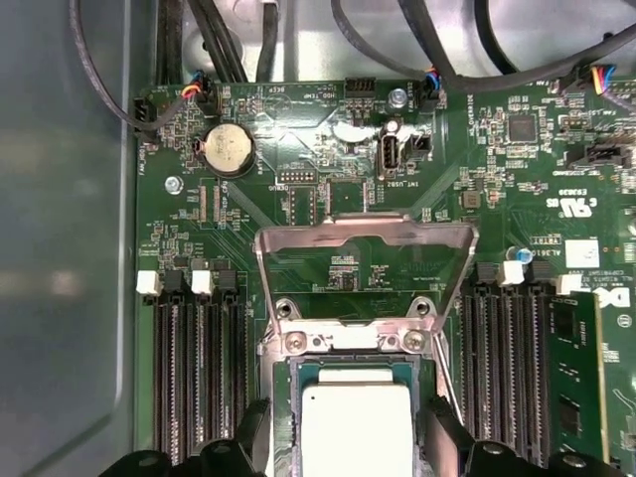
Seen from the camera, the coin battery seen at (227, 150) lies at a depth of sixteen centimetres.
Of the surface at (411, 82) and the surface at (36, 310), the camera is closer to the surface at (36, 310).
The camera's distance to the surface at (338, 418) comes out to fifteen centimetres.
In camera coordinates, the surface at (418, 379) has a depth of sixteen centimetres.
The camera sees the surface at (598, 175) at a depth of sixteen centimetres.
